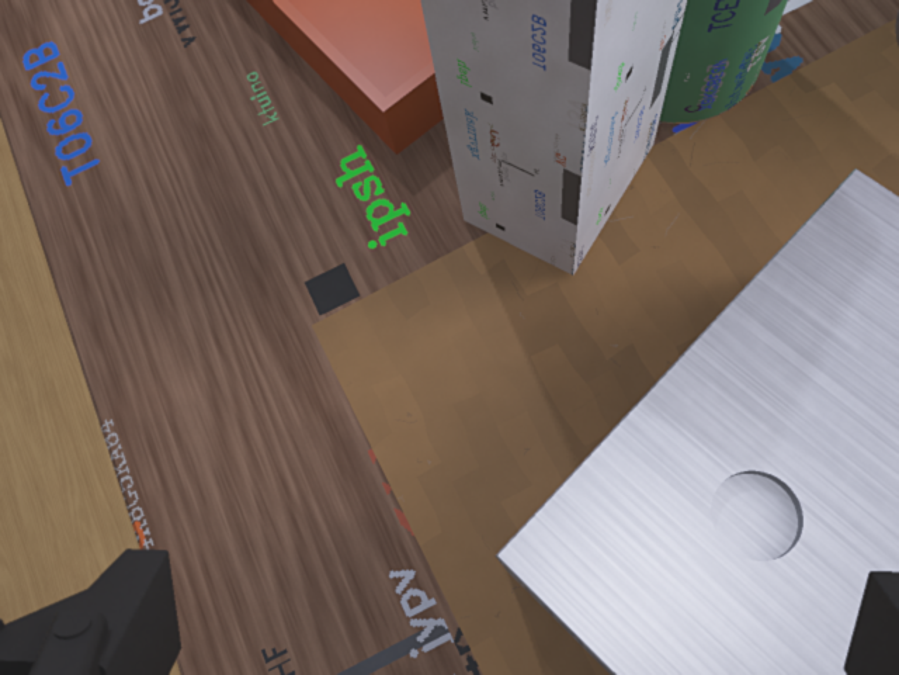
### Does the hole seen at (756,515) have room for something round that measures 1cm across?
Yep

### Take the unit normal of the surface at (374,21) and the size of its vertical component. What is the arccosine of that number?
0 degrees

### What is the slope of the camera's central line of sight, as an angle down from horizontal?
69 degrees

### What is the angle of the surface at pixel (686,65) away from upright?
0 degrees

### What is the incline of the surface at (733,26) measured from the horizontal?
90 degrees

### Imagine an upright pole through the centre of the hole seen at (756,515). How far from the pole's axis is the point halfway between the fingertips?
6cm

